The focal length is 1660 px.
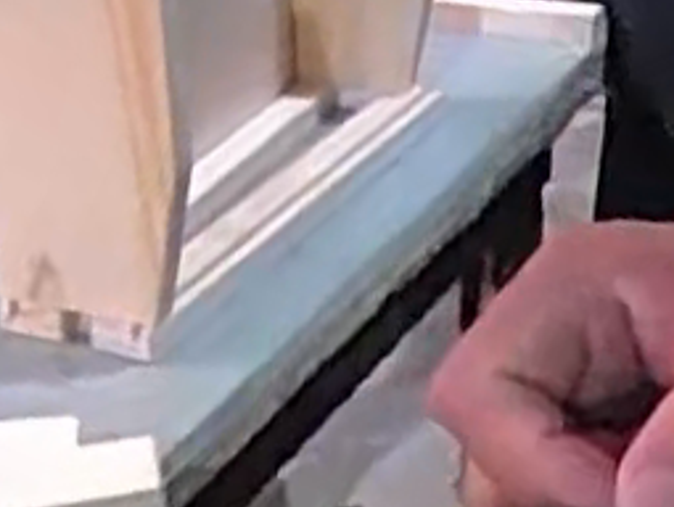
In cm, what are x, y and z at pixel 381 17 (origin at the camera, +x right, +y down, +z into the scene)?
(1.9, -9.9, 69.5)

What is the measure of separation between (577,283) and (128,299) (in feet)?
0.66

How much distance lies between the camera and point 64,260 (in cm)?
52.5

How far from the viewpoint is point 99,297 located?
0.52 m

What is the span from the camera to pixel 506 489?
345 mm

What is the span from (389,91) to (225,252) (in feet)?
0.53

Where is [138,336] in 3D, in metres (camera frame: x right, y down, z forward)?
(-0.062, 0.026, 0.524)

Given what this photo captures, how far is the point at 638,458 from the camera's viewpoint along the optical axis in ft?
1.08

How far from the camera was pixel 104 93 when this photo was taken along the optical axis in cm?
49.3

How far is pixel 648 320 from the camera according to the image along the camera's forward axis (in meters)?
0.35

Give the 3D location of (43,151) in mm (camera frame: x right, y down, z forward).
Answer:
(-91, -31, 512)

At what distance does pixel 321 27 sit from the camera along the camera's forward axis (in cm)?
70.7

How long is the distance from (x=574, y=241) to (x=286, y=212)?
10.15 inches

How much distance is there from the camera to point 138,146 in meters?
0.50

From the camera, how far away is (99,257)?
0.52 m
